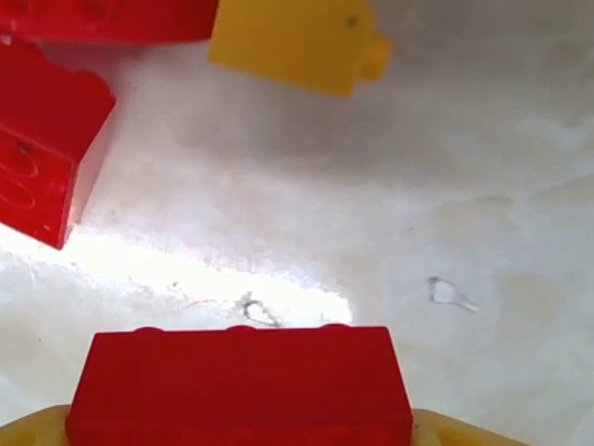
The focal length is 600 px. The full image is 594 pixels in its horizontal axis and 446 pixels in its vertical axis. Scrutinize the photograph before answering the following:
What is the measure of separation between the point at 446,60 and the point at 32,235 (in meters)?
0.11

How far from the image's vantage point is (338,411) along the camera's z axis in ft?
0.27

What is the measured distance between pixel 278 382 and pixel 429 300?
0.09 meters

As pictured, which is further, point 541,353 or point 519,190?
point 541,353

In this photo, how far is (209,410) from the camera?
0.274 ft

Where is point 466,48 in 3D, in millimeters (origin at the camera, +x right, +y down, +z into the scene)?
(39, -41, 145)

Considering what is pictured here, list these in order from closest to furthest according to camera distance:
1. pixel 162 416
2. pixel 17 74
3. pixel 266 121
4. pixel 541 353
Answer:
pixel 162 416 → pixel 17 74 → pixel 266 121 → pixel 541 353

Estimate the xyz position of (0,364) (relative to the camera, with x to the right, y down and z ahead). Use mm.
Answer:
(-92, 44, 177)

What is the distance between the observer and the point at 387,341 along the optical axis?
0.09 m

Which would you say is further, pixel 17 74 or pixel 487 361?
pixel 487 361

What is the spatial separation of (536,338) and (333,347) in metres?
0.11

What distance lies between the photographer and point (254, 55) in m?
0.11

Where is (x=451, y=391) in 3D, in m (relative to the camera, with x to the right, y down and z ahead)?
(0.045, 0.050, 0.185)

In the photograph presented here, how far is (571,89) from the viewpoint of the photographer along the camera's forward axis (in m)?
0.15

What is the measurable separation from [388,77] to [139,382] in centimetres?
9.5

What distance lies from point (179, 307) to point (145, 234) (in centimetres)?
2.4

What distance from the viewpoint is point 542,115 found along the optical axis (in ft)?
0.50

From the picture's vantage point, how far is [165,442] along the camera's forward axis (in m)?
0.08

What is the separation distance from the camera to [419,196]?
16.0cm

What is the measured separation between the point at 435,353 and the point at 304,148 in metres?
0.07

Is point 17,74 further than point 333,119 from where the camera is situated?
No

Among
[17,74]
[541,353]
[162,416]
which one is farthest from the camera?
[541,353]

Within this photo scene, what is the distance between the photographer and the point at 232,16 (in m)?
0.11
